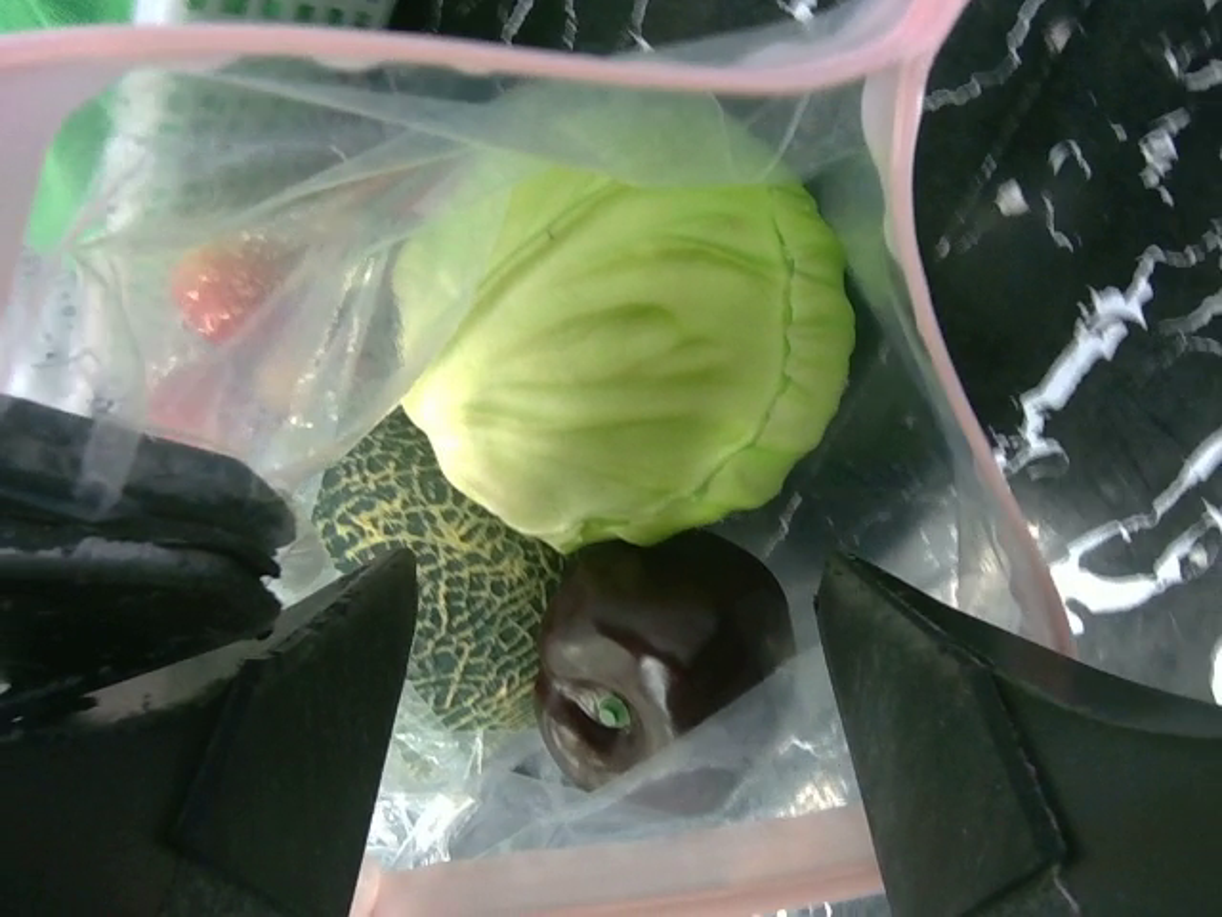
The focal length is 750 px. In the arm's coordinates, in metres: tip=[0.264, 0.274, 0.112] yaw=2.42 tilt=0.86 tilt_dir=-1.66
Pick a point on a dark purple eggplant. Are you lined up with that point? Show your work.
Dark purple eggplant: at (659, 660)
Spot straight below the gripper: (801, 471)
Offset right in the image: about 0.002 m
Offset up in the image: about -0.026 m
Image right, in the arm's axes = (cos(yaw), sin(yaw)) = (cos(2.42), sin(2.42)) = (-0.751, 0.661)
Image up, in the arm's axes = (-sin(yaw), cos(yaw)) = (-0.661, -0.751)
Move = offset right * image right + offset up * image up = 0.002 * (-0.751, 0.661) + (-0.026) * (-0.661, -0.751) = (0.016, 0.021) m
Goal = tip + move = (0.264, 0.274) + (0.016, 0.021) = (0.280, 0.295) m
Distance to move = sqrt(0.016^2 + 0.021^2) = 0.026 m
Lined up (within 0.02 m)? 0.026 >= 0.02, so no
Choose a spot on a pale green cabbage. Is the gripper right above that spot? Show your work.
Pale green cabbage: at (631, 354)
Spot straight below the gripper: (801, 471)
Offset right in the image: about -0.007 m
Offset up in the image: about 0.040 m
Image right, in the arm's axes = (cos(yaw), sin(yaw)) = (cos(2.42), sin(2.42)) = (-0.751, 0.661)
Image up, in the arm's axes = (-sin(yaw), cos(yaw)) = (-0.661, -0.751)
Move = offset right * image right + offset up * image up = -0.007 * (-0.751, 0.661) + 0.040 * (-0.661, -0.751) = (-0.021, -0.035) m
Goal = tip + move = (0.264, 0.274) + (-0.021, -0.035) = (0.243, 0.239) m
Distance to move = sqrt((-0.021)^2 + (-0.035)^2) = 0.041 m
Lined up (within 0.02 m)? 0.041 >= 0.02, so no
